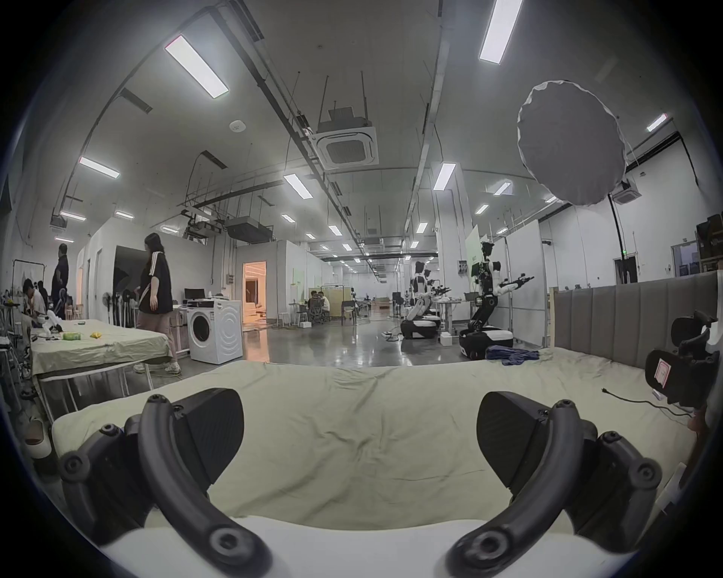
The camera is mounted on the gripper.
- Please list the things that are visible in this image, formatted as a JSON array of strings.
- ["gripper jaws", "bed with pale green sheet", "padded headboard", "dark blue cloth", "black cable", "washing machine", "covered table", "people", "robots", "round reflector panel", "ceiling lights", "ceiling air-conditioning unit"]
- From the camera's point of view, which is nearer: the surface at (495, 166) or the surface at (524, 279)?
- The surface at (524, 279)
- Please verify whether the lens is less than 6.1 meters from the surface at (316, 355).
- Yes
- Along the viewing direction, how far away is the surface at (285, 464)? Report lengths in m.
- Roughly 0.33 meters
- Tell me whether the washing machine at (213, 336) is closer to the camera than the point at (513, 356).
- No
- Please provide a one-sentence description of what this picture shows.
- The picture shows a wide-angle view of a large indoor workspace, with two dark gripper jaws in the foreground over a bed covered with a pale green sheet, and a washing machine, robots and several people beyond it.
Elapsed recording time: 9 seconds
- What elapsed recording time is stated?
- The stated elapsed recording time is 9 seconds.
